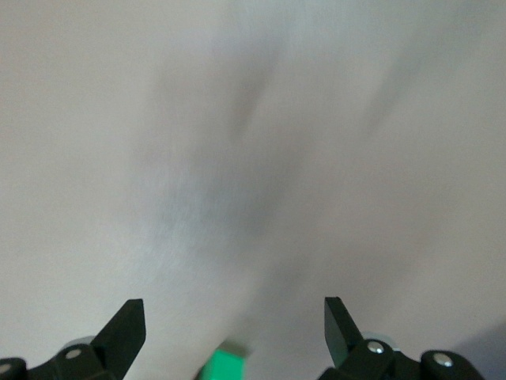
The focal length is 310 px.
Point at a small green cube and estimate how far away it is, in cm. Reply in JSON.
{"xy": [225, 366], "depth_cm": 33.1}
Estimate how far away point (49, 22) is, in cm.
20.3
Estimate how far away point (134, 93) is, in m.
0.22
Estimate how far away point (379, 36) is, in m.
0.20
